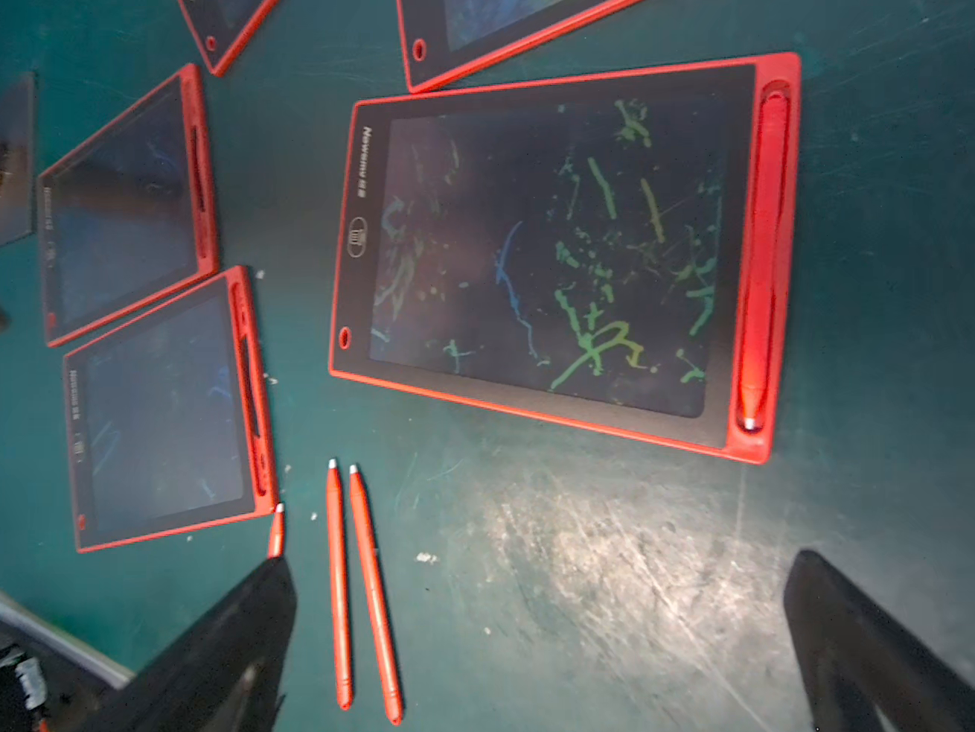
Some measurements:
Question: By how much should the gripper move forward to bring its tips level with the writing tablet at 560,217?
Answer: Around 6.2 inches

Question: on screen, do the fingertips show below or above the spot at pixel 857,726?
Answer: Above

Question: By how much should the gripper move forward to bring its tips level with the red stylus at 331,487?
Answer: Around 5.6 inches

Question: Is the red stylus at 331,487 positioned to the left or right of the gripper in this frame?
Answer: Left

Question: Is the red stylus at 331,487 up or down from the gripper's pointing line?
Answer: Down

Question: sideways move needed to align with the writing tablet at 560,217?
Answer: Right: 0.5 inches

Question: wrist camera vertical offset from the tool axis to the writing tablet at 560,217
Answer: Up: 0.8 inches

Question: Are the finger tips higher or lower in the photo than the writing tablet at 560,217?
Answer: Lower

